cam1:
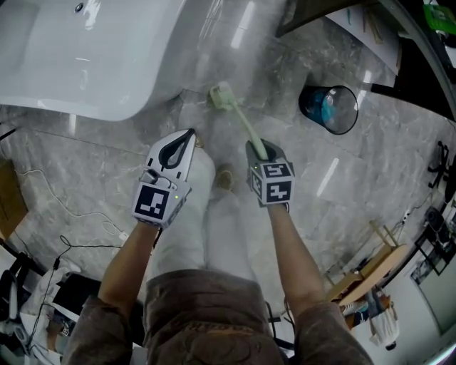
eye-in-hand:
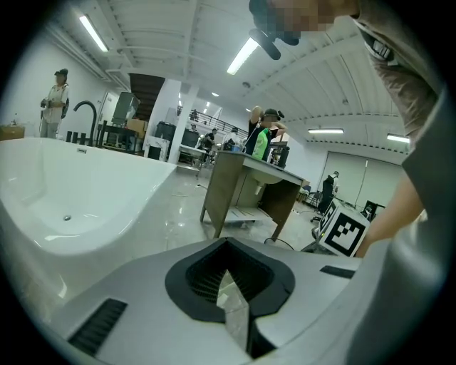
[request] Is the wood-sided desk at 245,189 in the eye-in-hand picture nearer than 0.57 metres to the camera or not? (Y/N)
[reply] N
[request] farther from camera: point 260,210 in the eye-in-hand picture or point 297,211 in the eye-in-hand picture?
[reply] point 297,211 in the eye-in-hand picture
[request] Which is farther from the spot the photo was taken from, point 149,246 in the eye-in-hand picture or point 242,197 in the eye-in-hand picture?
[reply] point 242,197 in the eye-in-hand picture
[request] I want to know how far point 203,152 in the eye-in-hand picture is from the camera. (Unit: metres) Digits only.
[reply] 2.75
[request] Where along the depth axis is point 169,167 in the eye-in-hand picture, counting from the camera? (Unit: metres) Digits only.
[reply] 0.55
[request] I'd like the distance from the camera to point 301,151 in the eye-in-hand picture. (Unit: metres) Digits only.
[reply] 4.68
